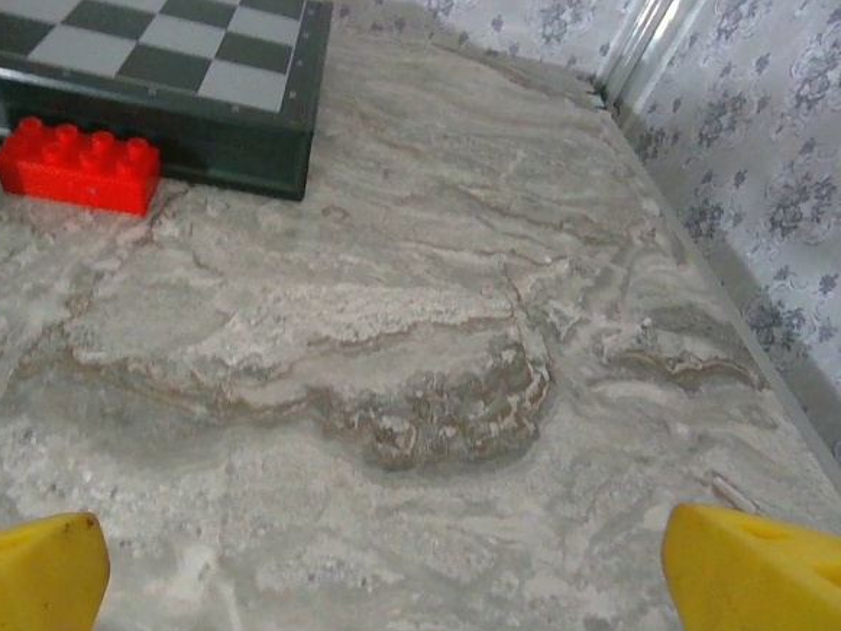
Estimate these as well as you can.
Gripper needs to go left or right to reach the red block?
left
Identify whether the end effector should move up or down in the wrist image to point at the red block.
up
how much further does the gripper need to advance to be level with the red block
19 cm
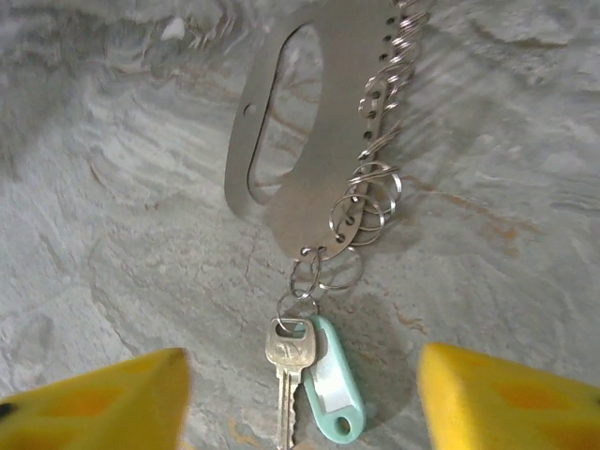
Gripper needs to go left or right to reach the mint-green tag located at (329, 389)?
right
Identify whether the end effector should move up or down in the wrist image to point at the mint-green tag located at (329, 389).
down
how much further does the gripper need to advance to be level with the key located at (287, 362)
4 cm
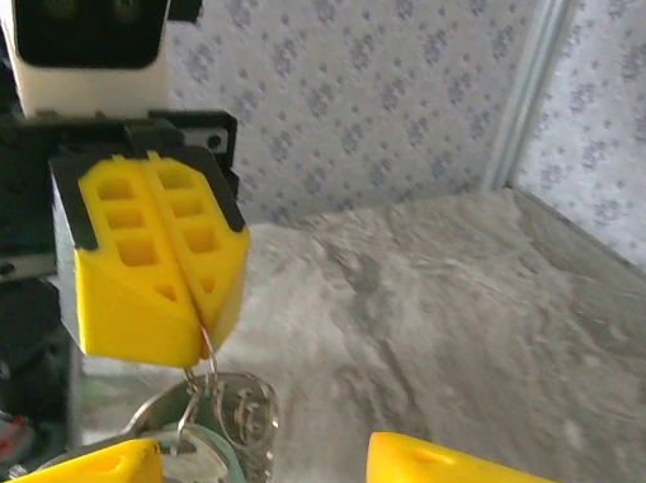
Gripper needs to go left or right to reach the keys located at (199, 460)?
left
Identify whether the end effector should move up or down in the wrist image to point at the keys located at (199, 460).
down
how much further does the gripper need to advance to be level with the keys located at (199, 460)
3 cm
